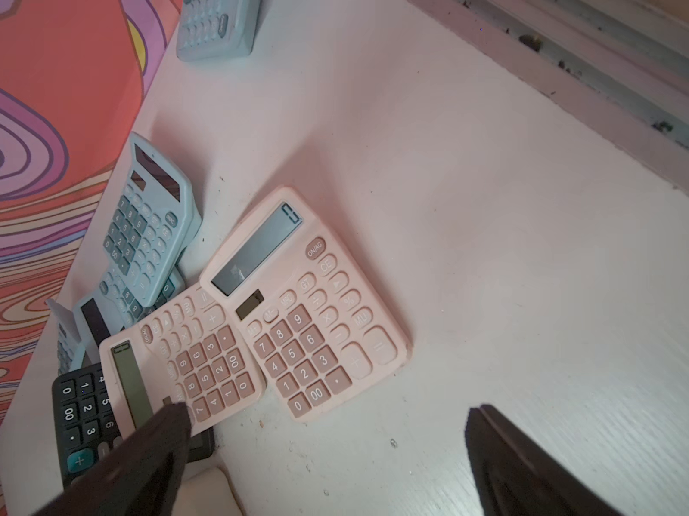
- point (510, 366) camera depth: 17.7 cm.
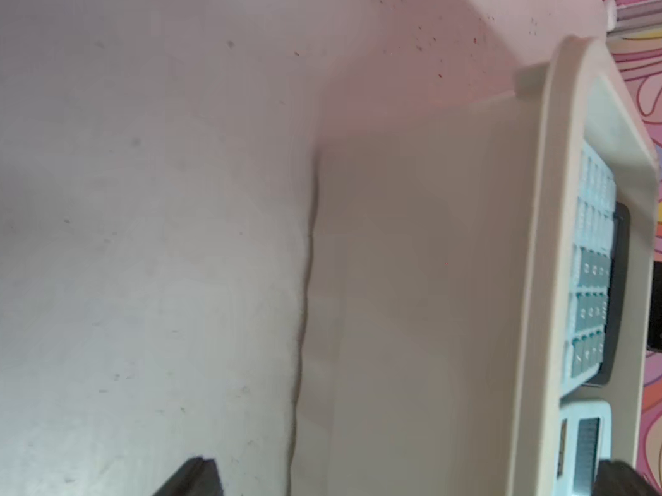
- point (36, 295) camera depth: 16.5 cm.
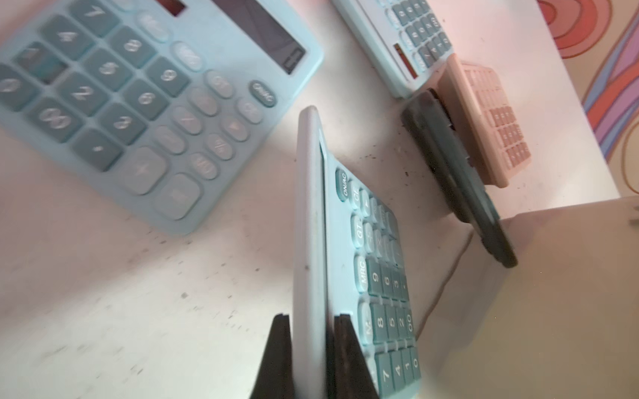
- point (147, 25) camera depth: 14.1 cm.
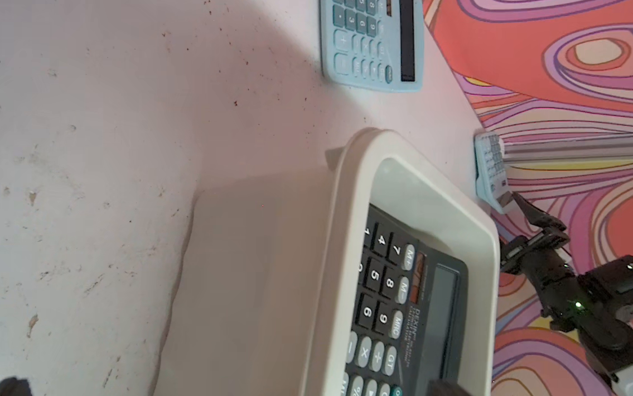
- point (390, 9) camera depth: 43.9 cm.
